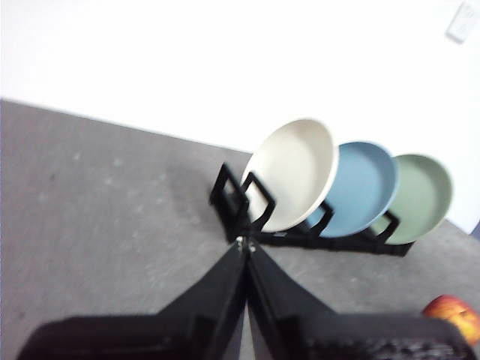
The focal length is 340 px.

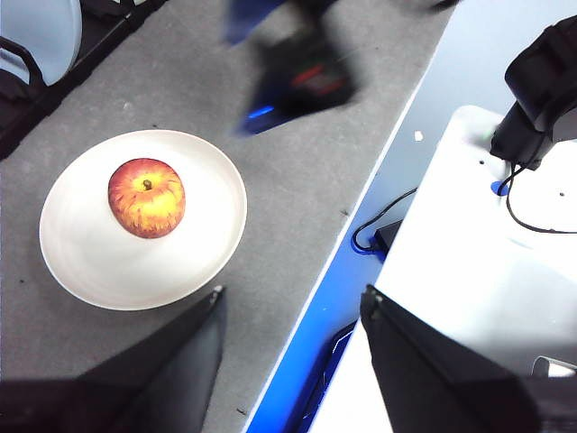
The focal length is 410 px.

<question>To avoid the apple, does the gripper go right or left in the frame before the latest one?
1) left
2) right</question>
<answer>1</answer>
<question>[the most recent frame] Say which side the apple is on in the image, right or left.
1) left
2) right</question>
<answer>1</answer>
